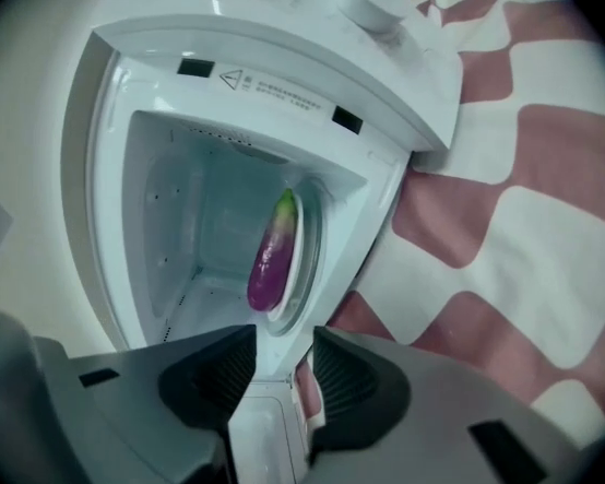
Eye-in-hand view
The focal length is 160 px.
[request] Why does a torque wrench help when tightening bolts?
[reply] It lets you tighten a bolt to a set torque, so it ends up neither too loose nor too tight.
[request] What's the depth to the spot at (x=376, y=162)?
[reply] 11.7 centimeters
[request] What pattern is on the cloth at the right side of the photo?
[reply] Reddish and white checks.
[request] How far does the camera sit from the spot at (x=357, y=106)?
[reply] 9.0 centimeters
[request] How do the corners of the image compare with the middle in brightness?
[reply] The corners are darker than the middle, as often happens with a wide-angle lens.
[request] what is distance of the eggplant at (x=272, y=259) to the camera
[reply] 19.7 centimeters
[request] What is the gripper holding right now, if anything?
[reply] Nothing; its jaws are open.
